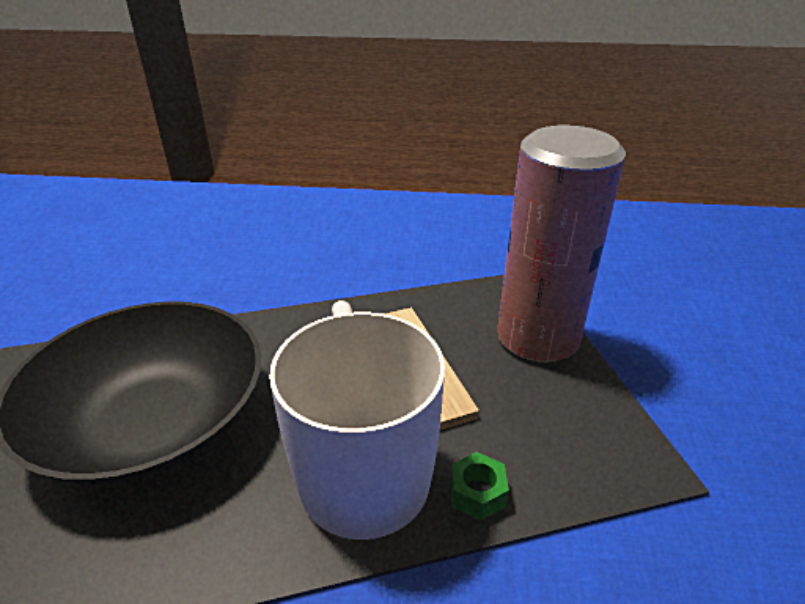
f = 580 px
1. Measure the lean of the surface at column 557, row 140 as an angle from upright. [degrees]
90
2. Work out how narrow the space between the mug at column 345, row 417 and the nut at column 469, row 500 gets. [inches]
0.3
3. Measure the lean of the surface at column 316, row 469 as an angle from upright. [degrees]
2
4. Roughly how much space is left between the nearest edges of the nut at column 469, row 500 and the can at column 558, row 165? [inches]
3.5
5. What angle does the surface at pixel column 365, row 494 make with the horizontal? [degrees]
87
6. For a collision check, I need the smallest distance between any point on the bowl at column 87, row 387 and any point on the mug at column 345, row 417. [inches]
1.1
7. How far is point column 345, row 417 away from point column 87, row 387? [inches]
6.0
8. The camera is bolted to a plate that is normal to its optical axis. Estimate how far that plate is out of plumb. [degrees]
37
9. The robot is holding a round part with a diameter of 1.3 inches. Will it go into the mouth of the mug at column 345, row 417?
Yes.
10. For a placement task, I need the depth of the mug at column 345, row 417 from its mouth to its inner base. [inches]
3.0
